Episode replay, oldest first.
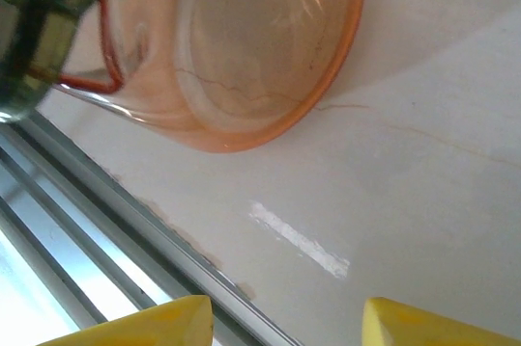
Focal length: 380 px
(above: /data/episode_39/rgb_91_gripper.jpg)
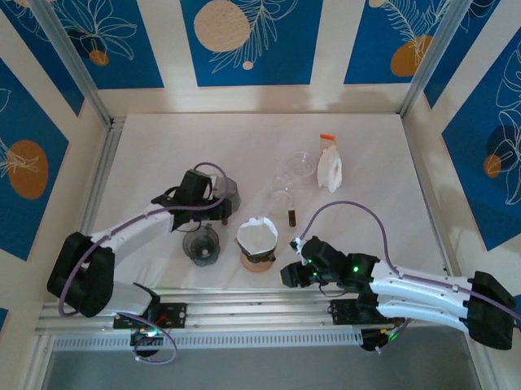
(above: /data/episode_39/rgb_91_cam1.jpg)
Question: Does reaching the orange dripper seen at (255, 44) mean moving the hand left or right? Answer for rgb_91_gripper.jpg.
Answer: left

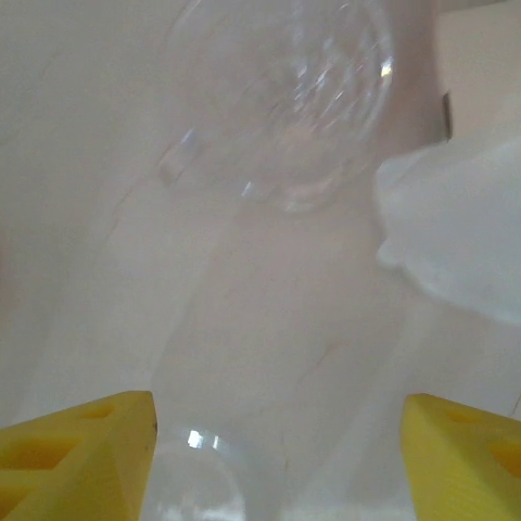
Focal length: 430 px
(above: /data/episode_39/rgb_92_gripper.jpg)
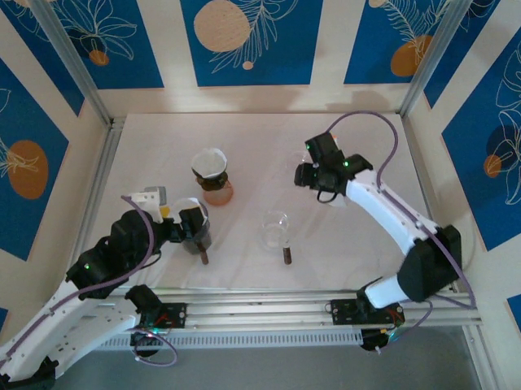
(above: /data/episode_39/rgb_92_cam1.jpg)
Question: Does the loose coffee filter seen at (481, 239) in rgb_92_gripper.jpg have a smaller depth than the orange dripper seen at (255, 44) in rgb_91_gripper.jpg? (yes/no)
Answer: no

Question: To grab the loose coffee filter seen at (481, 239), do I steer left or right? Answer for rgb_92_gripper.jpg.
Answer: right

